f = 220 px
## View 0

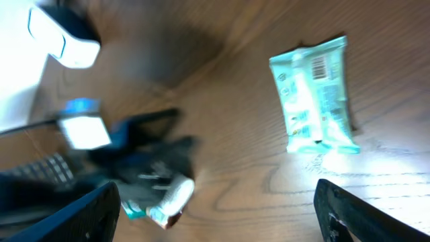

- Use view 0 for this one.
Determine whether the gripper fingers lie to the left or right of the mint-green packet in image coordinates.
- left
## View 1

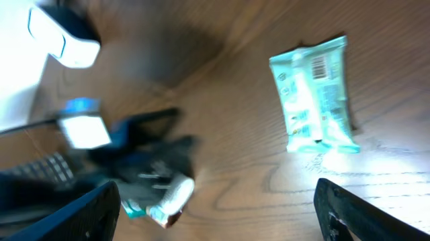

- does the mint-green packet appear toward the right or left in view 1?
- right
